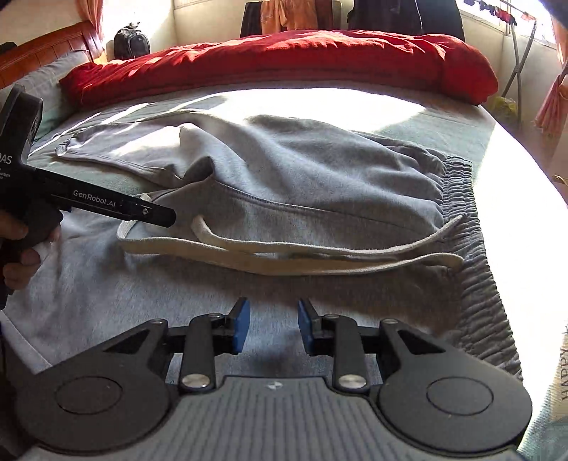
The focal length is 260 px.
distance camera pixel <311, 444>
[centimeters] Pixel <311, 444> sits 3.8 cm from the camera.
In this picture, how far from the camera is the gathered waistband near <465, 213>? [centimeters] From the look of it, the gathered waistband near <465, 213> is 19.1 cm from the camera.
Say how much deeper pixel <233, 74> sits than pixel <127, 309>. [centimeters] The range offset of pixel <233, 74> beyond pixel <127, 309> is 49.3 cm.
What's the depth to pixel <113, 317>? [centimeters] The distance between the lens and pixel <113, 317> is 17.7 cm.
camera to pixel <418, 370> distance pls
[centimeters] Pixel <418, 370> lies at roughly 5.6 cm from the camera.
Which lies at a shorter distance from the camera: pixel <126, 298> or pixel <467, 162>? Of pixel <126, 298> and pixel <467, 162>, the lower depth value goes to pixel <126, 298>.
